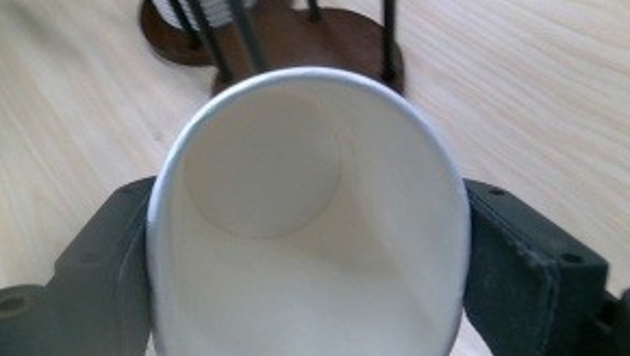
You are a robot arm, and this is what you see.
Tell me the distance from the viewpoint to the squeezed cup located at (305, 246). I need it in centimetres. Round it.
Estimated at 15 cm.
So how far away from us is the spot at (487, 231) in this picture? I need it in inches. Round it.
It's 3 in away.
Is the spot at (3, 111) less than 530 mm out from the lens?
yep
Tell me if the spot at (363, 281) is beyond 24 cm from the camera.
nope
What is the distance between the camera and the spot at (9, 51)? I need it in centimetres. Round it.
The camera is 33 cm from the spot at (9, 51).
